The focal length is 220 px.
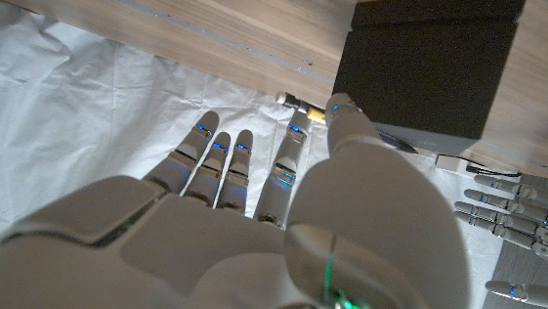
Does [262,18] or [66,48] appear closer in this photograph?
[262,18]

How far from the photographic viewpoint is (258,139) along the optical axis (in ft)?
1.899

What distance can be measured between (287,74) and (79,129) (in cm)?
49.4

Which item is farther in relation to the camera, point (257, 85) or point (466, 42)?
point (257, 85)

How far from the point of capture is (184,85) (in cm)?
51.4

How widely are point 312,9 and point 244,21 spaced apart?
0.266 ft

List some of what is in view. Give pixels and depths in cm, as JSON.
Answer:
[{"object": "pen", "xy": [318, 114], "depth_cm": 13.7}]

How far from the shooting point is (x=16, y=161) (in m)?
0.454

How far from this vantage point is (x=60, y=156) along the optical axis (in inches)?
18.89

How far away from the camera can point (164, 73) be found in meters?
0.510

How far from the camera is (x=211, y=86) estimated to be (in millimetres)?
528

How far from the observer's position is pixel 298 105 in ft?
0.450

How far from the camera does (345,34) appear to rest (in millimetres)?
208

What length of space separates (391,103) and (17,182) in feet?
2.419

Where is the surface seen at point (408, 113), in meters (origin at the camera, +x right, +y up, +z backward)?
(0.083, 0.023, -0.139)

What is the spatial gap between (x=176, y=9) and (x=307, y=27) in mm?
156

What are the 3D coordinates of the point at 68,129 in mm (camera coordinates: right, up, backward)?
(-474, 53, -476)

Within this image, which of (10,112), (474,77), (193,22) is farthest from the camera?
(10,112)
